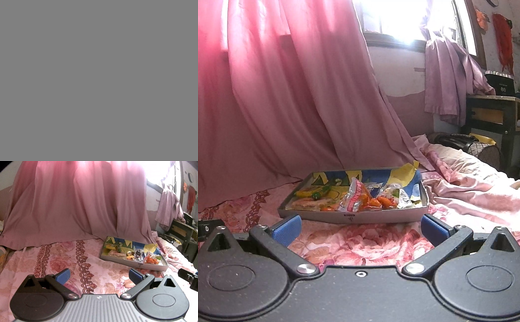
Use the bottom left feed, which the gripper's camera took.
Which of the two, the tray near (x=154, y=267) or the spot at pixel (x=135, y=246), is further from the camera?
The spot at pixel (x=135, y=246).
What is the distance between the camera and the spot at pixel (x=74, y=196)? A rough figure will do.
51 cm.
Based on this photo, what's the distance between the tray near (x=154, y=267) and the spot at pixel (x=74, y=196)? A rough figure will do.
61 cm.
From this vantage point, how far off is the spot at pixel (x=39, y=247)? A rough figure will do.
38 cm.
